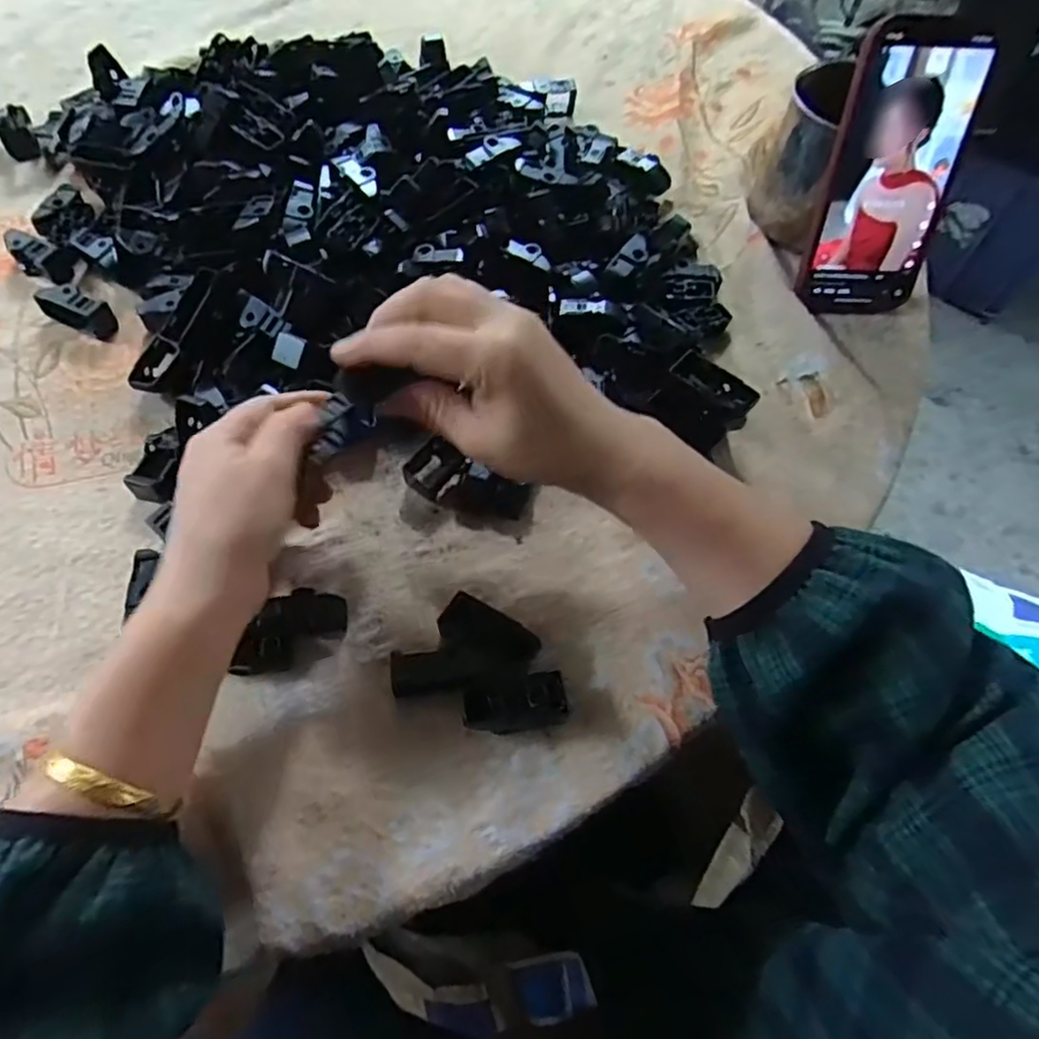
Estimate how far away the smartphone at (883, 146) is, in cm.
41.0
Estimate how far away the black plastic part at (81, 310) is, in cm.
43.5
